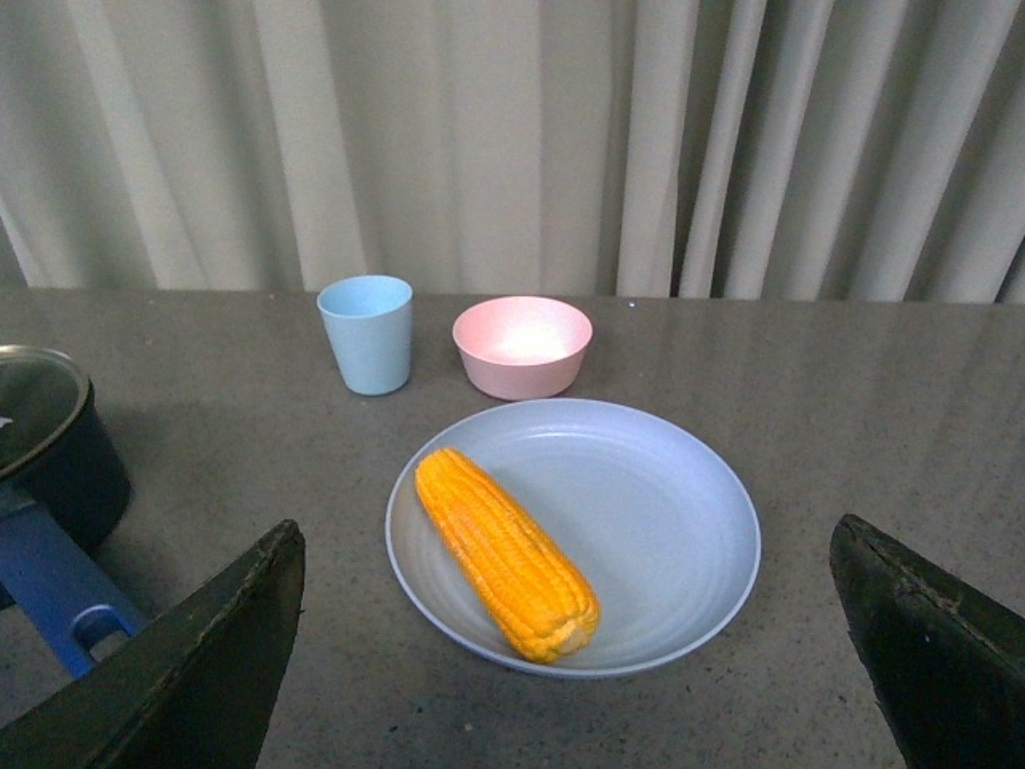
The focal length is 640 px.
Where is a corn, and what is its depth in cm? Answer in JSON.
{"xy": [529, 585], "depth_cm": 32.2}
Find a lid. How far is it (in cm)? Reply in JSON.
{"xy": [44, 391], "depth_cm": 43.2}
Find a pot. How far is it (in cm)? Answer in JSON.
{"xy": [66, 489], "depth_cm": 37.3}
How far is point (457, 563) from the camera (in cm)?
37.8
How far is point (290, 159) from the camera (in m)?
0.63
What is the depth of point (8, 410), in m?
0.43
